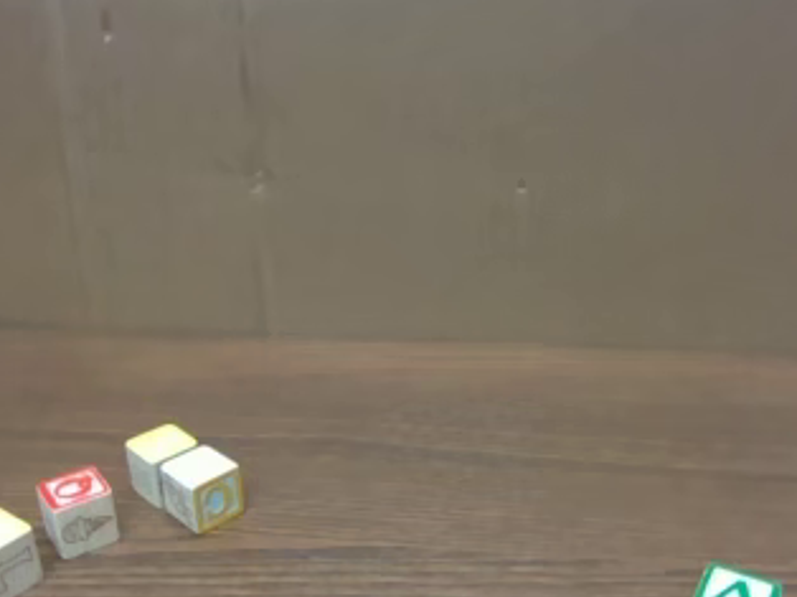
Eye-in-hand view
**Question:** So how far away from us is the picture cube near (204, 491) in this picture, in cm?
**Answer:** 41.7 cm

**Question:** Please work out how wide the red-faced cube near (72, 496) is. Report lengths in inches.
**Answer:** 1.3 in

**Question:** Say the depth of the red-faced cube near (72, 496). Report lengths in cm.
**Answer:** 40.6 cm

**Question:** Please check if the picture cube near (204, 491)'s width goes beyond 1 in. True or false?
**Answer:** true

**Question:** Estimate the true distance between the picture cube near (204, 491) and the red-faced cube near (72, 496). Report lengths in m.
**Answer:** 0.064 m

